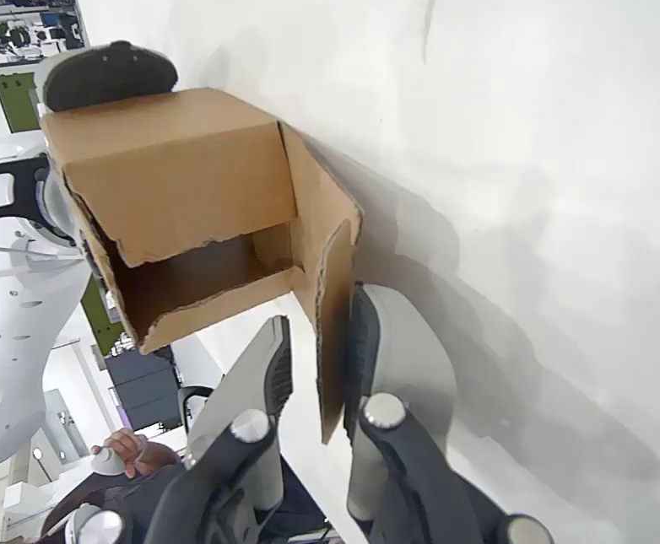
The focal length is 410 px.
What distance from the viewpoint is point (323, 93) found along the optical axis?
134 millimetres

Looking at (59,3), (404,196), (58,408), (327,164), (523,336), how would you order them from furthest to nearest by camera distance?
(58,408), (59,3), (327,164), (404,196), (523,336)

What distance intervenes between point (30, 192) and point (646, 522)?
0.349 meters

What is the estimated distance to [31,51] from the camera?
4.638m

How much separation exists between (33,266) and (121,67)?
245 millimetres

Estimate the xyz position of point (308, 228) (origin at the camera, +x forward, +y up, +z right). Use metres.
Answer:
(0.152, 0.016, -0.009)

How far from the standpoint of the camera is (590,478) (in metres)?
0.082

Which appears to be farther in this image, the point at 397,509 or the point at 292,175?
the point at 292,175

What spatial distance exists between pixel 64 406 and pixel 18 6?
4681 millimetres

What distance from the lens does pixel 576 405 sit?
0.268 feet

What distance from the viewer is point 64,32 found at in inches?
176.67

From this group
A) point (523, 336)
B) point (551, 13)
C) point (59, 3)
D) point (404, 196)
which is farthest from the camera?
point (59, 3)

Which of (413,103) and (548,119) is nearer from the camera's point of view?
(548,119)

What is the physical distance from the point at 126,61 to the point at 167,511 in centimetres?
18.8

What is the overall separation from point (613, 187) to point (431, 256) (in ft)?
0.162

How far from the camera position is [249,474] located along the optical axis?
0.075m

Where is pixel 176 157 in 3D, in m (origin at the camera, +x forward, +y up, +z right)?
(0.136, 0.038, -0.051)

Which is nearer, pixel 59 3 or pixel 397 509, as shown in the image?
pixel 397 509

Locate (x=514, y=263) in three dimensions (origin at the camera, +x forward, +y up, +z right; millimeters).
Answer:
(87, 2, 40)

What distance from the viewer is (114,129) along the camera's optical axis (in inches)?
5.86

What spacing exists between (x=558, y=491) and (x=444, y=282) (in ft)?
0.197

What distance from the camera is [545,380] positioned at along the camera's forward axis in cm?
8.7

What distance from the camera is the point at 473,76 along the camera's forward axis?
84 mm
